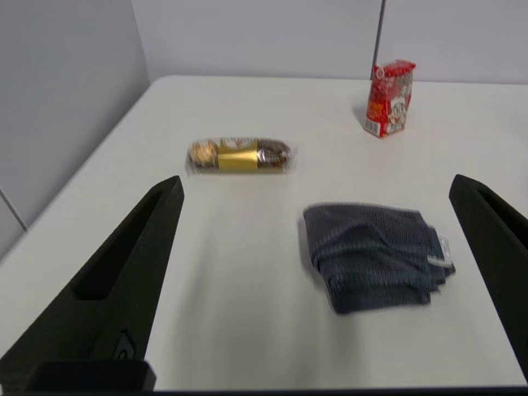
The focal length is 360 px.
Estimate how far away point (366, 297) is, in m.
0.267
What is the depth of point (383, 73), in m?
0.426
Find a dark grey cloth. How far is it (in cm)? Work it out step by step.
Pixel: (373, 242)
Edges: (312, 261), (440, 245)
Apparent span = sqrt((440 - 312)**2 + (261 - 245)**2) = 129 px
Real span ~ 10.1 cm
Distance = focal length * real span / apparent span = 360 * 10.1 / 129 = 28.2 cm
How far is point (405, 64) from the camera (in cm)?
44.1
